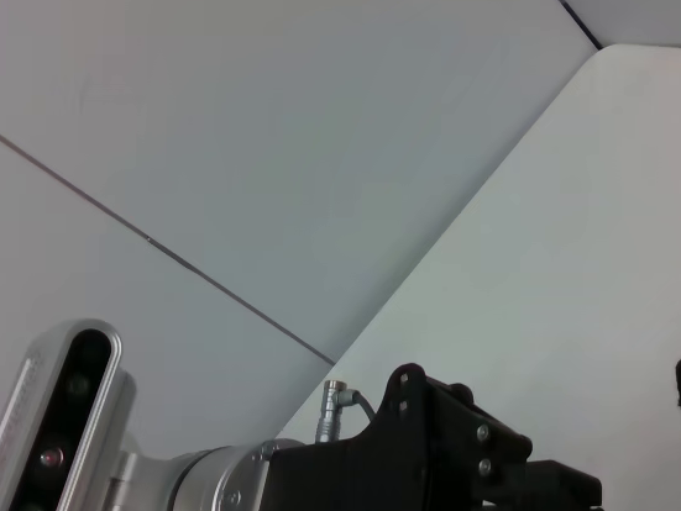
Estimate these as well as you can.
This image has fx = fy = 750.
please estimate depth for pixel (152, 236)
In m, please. Roughly 0.657 m.
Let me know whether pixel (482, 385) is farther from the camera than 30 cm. Yep.
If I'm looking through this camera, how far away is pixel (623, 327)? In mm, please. Roughly 487 mm.
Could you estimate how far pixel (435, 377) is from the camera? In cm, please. Roughly 59.6 cm.
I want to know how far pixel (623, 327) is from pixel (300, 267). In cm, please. Roughly 32.2 cm.
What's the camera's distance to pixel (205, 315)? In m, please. Roughly 0.695 m.
